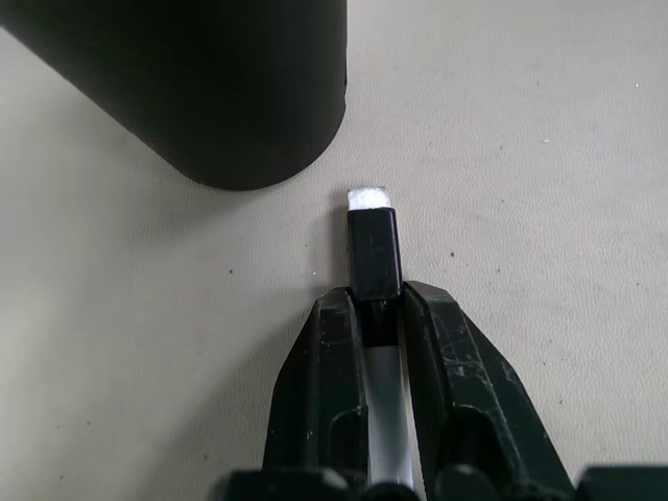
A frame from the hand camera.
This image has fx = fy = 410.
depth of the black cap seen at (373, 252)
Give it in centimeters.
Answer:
About 9.8 cm.
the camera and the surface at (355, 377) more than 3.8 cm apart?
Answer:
Yes.
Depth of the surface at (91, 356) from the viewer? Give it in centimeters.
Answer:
About 10.5 cm.
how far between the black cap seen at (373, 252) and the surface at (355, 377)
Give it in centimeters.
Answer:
About 3.8 cm.
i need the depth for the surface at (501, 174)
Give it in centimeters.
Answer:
About 11.7 cm.
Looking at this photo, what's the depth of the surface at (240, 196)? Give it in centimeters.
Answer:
About 11.8 cm.
